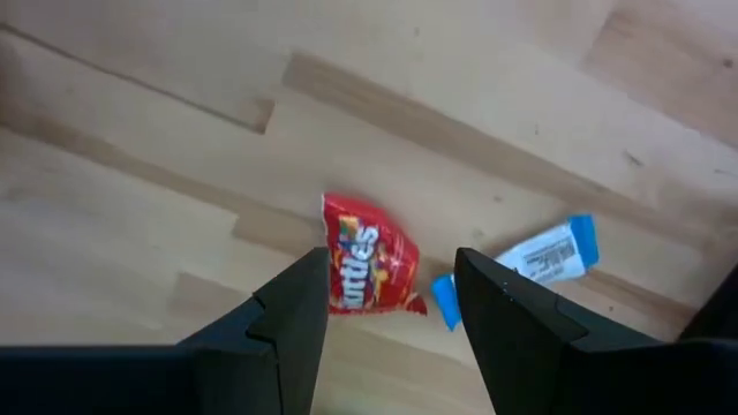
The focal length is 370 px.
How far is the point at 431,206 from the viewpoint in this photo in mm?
198

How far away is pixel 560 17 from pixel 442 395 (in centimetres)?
22.3

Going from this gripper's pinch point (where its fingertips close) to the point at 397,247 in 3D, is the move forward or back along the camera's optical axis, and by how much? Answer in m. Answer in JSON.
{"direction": "forward", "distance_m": 0.071}

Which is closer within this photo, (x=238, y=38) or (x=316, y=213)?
(x=238, y=38)

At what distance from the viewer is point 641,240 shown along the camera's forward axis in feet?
0.686

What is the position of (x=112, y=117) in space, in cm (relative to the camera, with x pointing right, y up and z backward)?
(-12.1, 4.2, -17.7)

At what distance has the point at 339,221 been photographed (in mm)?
177

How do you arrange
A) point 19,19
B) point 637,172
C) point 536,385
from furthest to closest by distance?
point 637,172, point 19,19, point 536,385

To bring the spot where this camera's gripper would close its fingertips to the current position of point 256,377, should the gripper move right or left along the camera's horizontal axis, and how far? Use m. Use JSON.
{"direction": "left", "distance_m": 0.026}

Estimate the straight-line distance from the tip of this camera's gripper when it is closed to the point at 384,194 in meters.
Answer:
0.089

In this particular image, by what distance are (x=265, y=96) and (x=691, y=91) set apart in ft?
0.683

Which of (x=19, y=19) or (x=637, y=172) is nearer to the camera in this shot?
(x=19, y=19)

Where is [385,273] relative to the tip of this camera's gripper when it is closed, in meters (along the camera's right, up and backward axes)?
(-0.002, -0.015, -0.072)

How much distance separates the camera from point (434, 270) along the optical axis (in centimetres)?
20.9

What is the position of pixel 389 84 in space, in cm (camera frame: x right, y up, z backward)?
(1.0, 5.7, -17.7)

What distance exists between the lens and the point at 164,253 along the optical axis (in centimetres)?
20.0

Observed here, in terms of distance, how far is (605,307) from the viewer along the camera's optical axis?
0.731 ft

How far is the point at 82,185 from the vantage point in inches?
7.34

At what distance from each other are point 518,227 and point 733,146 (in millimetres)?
117

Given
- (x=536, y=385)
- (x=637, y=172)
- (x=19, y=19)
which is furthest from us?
(x=637, y=172)

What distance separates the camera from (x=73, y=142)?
0.179 meters

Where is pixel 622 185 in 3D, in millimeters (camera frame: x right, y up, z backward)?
(136, 11, -198)

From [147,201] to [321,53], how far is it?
115mm

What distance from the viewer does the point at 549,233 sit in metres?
0.196

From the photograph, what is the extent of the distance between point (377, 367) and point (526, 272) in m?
0.106

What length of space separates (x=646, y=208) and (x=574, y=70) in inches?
3.47

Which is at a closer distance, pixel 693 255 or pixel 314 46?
pixel 314 46
